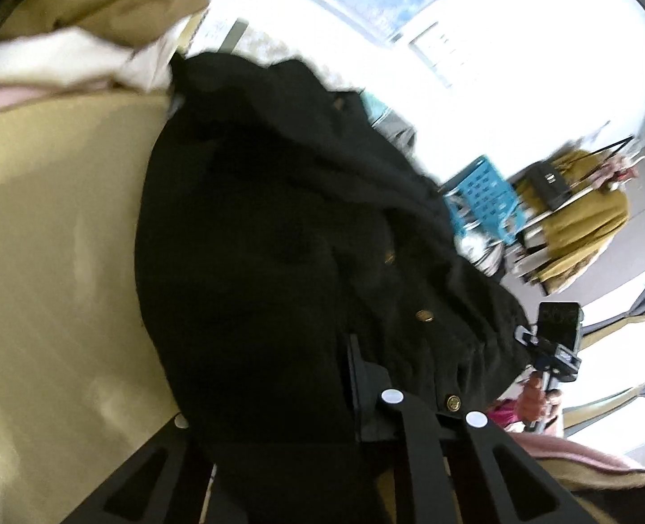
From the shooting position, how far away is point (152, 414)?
0.331 feet

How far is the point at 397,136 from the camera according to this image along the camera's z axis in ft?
1.973

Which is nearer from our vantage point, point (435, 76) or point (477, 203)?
point (435, 76)

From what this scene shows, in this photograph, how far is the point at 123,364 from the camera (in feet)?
0.339

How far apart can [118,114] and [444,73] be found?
0.610 meters

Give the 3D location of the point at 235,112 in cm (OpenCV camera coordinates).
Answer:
(-6.6, -11.4, 17.9)

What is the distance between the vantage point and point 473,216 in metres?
0.854

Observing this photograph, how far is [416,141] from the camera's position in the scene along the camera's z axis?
2.207 feet

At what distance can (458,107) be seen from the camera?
57.1 cm

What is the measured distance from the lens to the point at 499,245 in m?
1.066

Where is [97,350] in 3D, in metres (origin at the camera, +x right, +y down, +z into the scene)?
(-0.111, 0.042, 0.096)

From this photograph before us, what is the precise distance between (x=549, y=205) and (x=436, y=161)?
1.935 ft

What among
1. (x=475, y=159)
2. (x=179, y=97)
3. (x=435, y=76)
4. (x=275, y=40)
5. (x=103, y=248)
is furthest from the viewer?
(x=475, y=159)

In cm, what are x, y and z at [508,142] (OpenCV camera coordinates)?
(64.4, -42.8, 73.6)

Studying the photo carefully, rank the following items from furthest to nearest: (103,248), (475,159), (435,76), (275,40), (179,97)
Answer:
(475,159)
(435,76)
(275,40)
(179,97)
(103,248)

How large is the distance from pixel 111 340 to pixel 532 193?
137.6 centimetres

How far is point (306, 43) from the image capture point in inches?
14.09

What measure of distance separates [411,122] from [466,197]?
410 millimetres

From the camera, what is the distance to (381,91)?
1.619 feet

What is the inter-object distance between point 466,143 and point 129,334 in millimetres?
914

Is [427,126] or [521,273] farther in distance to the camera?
[521,273]

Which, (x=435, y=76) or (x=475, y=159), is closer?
(x=435, y=76)

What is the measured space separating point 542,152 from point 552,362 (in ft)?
3.328
